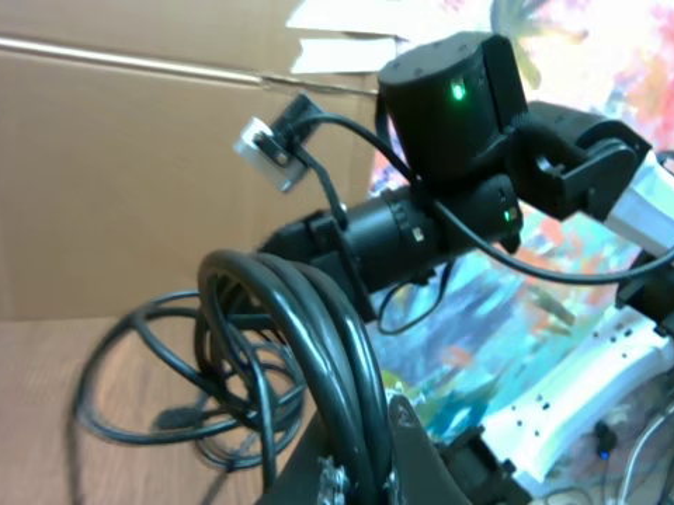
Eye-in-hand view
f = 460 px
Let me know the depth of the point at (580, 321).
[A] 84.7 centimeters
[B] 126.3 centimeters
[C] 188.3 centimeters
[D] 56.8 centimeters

[B] 126.3 centimeters

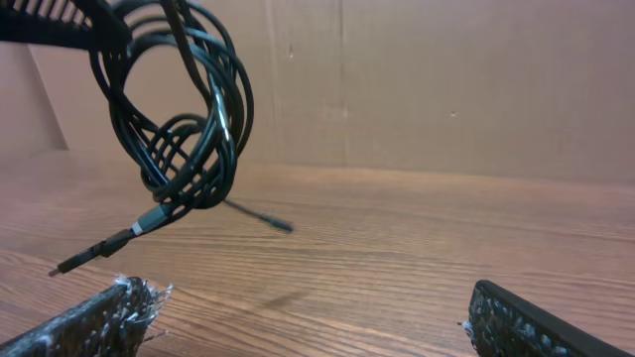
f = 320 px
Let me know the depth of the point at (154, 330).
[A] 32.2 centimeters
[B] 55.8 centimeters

[A] 32.2 centimeters

